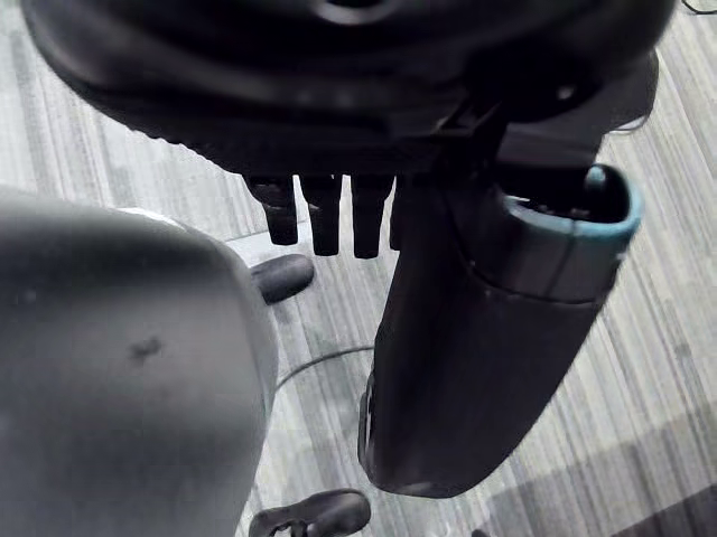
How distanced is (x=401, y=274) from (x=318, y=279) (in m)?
0.56

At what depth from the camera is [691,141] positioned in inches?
30.68

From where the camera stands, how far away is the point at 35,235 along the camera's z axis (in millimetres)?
121

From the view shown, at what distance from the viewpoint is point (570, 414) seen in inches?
25.96

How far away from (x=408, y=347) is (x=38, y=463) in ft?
0.36

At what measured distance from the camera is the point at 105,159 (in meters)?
0.58

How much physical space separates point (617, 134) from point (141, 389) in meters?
0.95

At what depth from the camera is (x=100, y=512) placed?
0.355ft

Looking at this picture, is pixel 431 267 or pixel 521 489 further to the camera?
pixel 521 489

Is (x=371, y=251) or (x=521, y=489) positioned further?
(x=521, y=489)

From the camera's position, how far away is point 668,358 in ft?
2.29

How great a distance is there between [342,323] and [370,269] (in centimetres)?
11.2

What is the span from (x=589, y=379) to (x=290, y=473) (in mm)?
578

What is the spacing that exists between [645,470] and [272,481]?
69.1 cm

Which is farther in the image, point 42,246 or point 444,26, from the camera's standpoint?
point 42,246

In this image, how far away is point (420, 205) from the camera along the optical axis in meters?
0.06

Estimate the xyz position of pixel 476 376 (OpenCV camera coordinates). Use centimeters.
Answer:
(1.9, 1.7, 6.3)

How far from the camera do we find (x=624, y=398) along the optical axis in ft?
2.22

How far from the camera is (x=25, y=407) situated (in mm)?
98

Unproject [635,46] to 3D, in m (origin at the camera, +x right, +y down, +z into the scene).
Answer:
(0.030, -0.027, 0.039)

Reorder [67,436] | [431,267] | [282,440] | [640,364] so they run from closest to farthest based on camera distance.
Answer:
[431,267] < [67,436] < [282,440] < [640,364]

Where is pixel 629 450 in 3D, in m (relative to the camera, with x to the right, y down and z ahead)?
(0.486, 0.316, 0.663)

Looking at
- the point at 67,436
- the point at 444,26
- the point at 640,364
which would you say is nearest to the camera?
the point at 444,26
